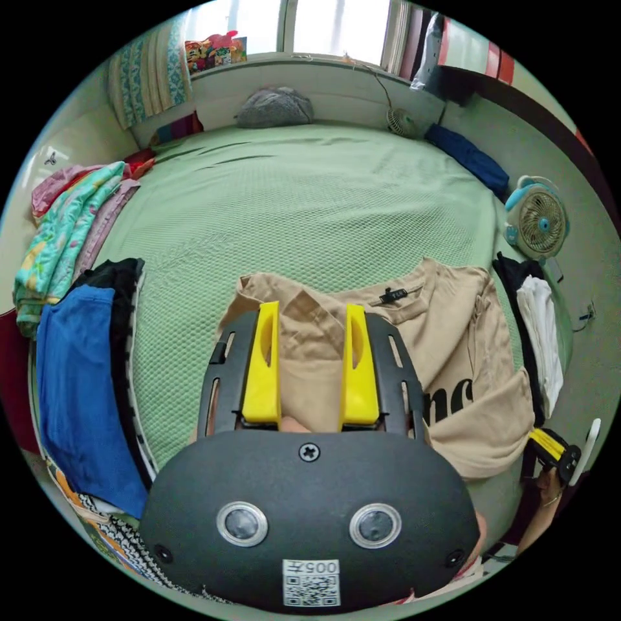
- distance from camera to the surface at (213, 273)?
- about 22.0 centimetres
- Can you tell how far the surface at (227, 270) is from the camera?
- about 22.3 centimetres
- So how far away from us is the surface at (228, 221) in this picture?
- about 26.4 centimetres
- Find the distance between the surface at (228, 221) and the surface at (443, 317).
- about 36.3 centimetres
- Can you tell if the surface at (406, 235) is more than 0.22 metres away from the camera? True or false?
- true
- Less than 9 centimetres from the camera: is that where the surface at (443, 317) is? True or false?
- false
